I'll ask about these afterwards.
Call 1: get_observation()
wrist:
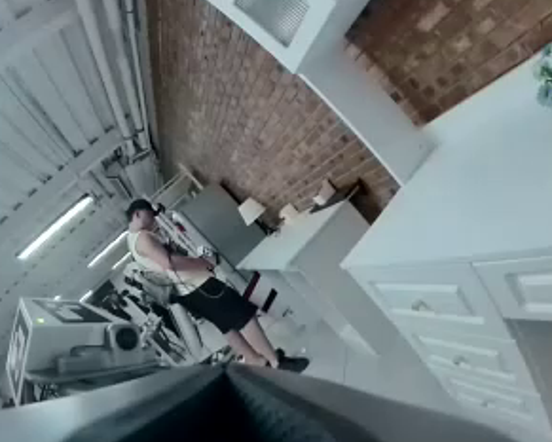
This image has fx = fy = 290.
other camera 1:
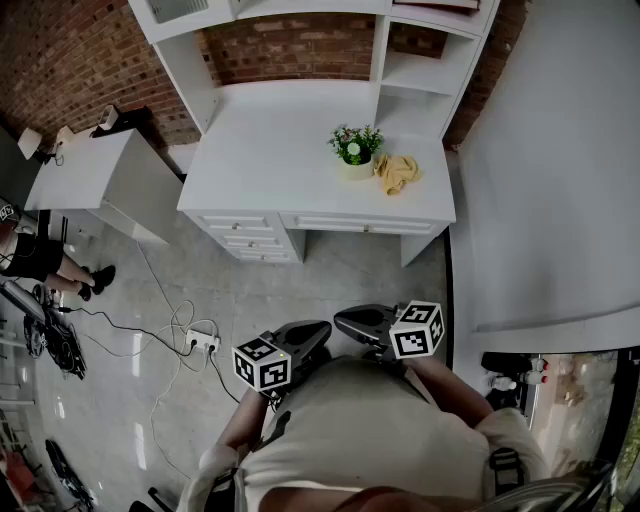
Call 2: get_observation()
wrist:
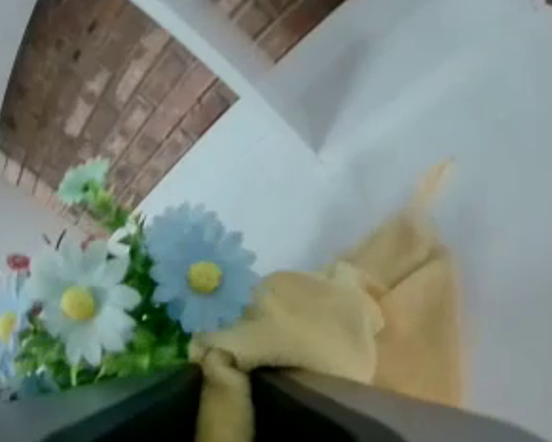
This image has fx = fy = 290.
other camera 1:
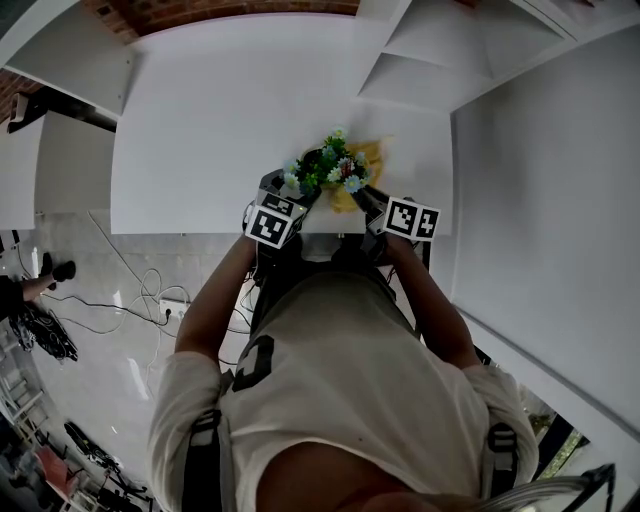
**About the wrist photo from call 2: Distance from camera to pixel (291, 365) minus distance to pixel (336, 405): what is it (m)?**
0.03 m

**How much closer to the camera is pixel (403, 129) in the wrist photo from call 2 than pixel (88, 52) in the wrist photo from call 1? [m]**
1.59 m

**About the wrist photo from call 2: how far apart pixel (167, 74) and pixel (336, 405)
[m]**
0.62 m

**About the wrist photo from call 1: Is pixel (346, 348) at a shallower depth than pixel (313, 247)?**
No

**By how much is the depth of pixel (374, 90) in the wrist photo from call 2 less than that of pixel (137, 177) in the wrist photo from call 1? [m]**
3.53 m

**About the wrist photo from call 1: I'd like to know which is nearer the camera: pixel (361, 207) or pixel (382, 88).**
Pixel (382, 88)

